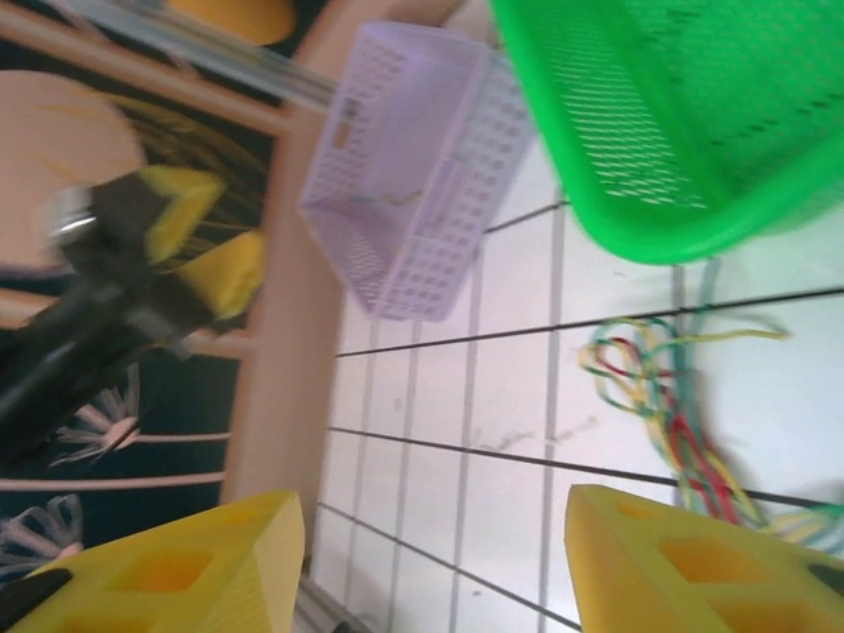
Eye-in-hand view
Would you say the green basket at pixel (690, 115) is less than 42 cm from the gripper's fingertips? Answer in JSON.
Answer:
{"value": true}
